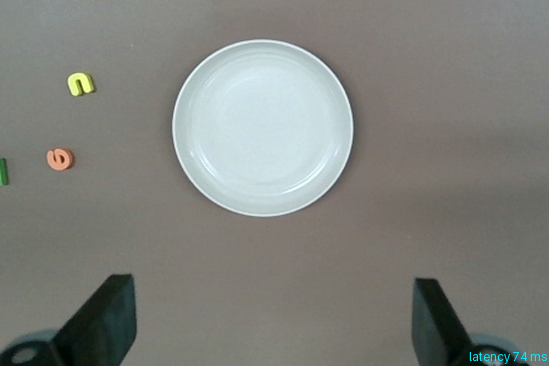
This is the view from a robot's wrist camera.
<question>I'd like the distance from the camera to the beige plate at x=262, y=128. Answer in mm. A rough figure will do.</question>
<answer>About 541 millimetres.</answer>
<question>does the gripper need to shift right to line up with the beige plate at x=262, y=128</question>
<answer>Nope.</answer>
